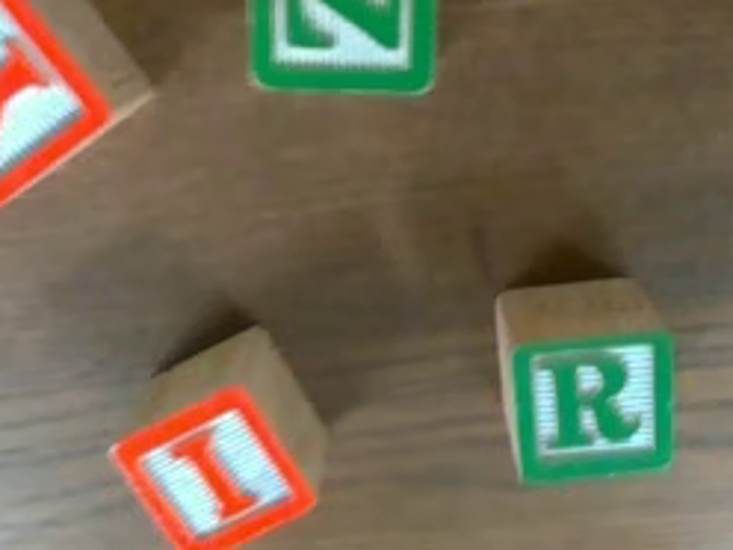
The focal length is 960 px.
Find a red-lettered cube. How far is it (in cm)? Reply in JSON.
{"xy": [220, 462], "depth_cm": 18.5}
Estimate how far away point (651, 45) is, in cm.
18.8
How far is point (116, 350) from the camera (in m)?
0.21
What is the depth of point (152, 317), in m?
0.21
